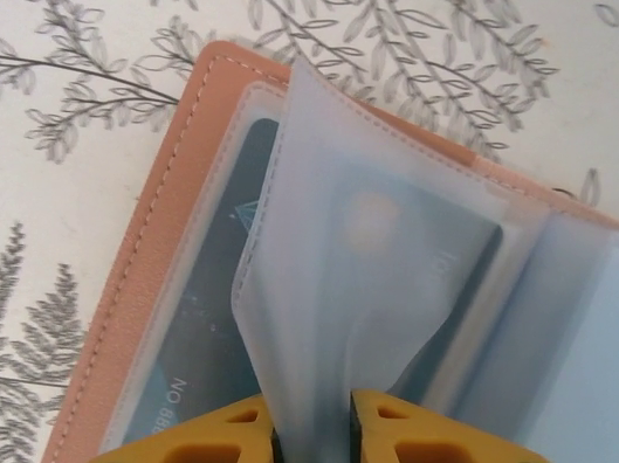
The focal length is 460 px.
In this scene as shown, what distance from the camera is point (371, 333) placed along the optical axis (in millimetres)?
94

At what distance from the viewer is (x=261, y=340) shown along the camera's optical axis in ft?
0.294

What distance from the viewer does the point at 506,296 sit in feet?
0.318

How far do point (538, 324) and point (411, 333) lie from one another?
1.09 inches

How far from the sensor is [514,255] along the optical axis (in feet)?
0.315

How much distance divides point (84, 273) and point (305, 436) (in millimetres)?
58

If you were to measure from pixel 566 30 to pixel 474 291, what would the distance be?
5.7 centimetres

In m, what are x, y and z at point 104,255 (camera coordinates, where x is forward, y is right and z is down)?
(0.099, -0.044, 0.005)

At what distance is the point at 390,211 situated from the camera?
0.303 ft

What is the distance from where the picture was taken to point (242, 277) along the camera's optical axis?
0.318 ft

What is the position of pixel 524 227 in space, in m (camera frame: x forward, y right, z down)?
(0.096, 0.045, -0.001)

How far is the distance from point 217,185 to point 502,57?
6.5cm

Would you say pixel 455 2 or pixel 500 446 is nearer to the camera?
pixel 500 446

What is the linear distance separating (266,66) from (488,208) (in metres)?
0.055

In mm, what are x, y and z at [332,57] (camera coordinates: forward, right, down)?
(96, 5, -36)

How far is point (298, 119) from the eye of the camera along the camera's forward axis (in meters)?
0.092

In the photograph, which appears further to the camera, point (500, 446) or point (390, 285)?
point (390, 285)

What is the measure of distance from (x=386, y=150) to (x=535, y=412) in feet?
0.216

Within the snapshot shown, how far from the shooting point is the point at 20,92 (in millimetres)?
97

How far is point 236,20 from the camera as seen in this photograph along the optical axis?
3.77 inches
